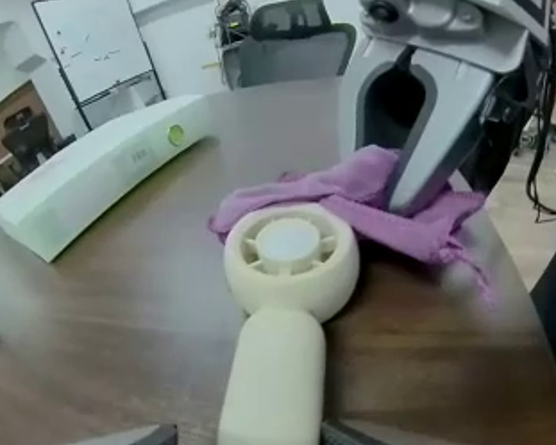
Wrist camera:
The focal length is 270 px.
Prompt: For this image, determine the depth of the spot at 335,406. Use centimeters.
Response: Its depth is about 10.7 centimeters.

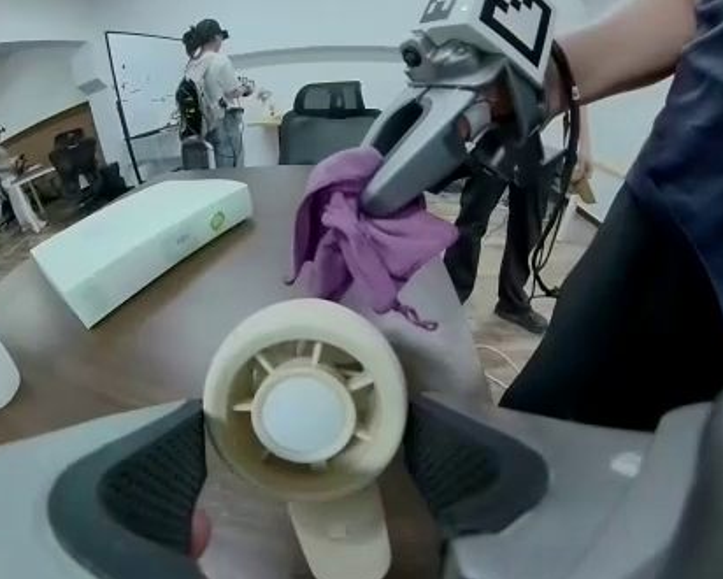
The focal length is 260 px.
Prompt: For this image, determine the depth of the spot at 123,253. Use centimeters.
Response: Its depth is about 23.0 centimeters.

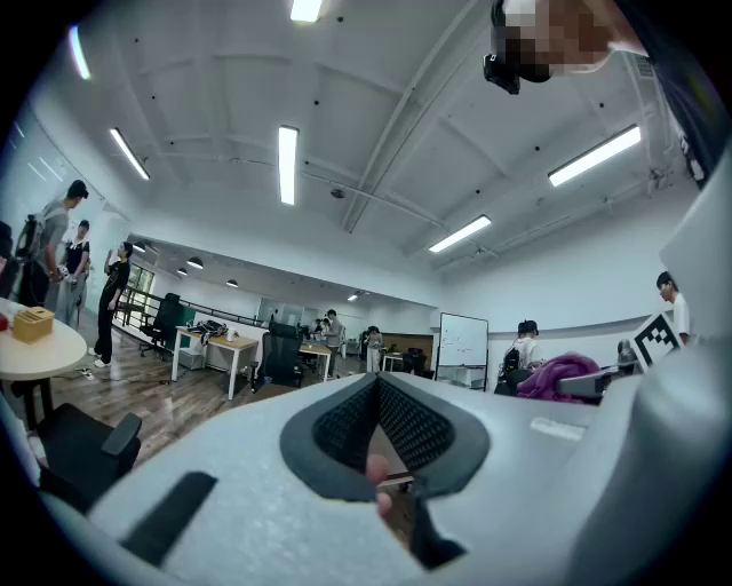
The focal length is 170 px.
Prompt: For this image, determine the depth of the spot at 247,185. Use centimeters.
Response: Its depth is about 283.4 centimeters.

